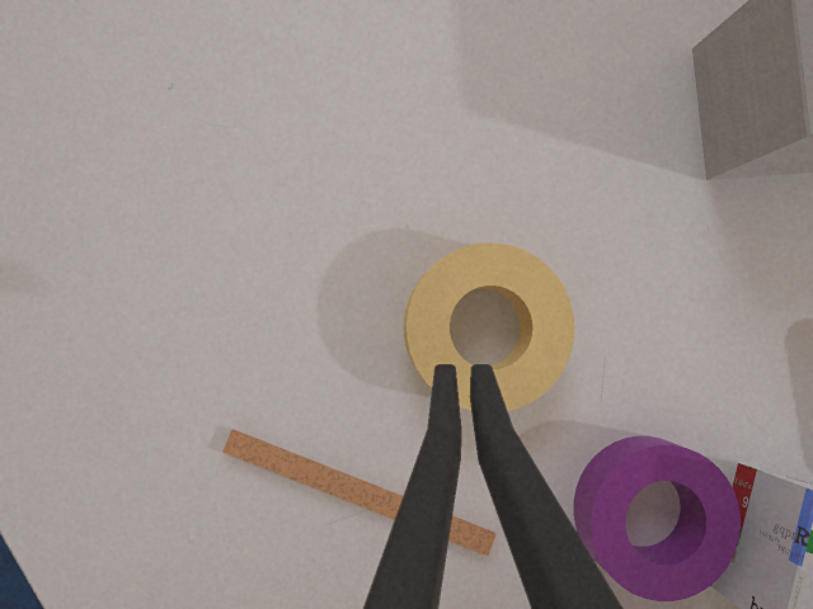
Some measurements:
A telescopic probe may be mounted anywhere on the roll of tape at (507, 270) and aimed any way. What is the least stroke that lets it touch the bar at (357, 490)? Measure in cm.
4.3 cm
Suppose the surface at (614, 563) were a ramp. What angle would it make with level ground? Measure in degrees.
0°
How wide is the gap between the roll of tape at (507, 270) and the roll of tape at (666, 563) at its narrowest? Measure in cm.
3.9 cm
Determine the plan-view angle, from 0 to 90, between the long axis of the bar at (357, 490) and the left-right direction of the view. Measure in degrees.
22°
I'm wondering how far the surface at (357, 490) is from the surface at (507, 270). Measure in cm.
10.5 cm
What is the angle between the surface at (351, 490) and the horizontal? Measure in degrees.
0°
